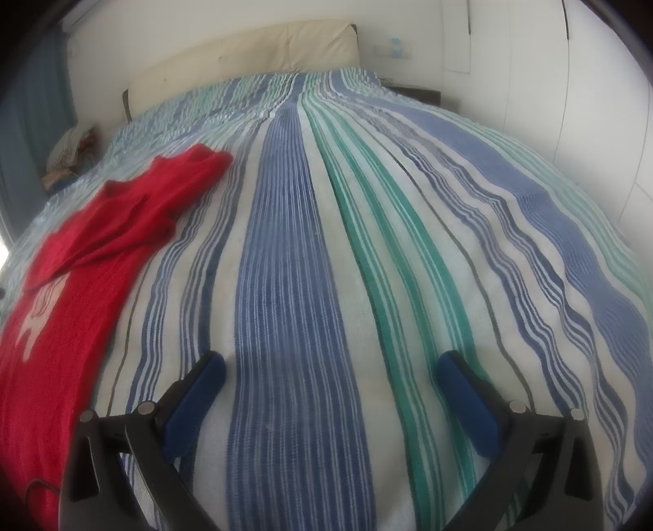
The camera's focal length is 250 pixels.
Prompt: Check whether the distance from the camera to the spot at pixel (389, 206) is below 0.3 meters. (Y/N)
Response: Y

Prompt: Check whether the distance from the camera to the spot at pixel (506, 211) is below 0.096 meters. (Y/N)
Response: N

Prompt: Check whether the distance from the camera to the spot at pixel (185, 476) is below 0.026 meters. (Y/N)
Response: N

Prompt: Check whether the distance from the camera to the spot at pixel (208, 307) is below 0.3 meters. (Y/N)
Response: Y

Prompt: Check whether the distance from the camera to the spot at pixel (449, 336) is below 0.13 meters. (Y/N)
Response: Y

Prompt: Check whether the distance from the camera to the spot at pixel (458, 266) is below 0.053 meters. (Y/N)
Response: N

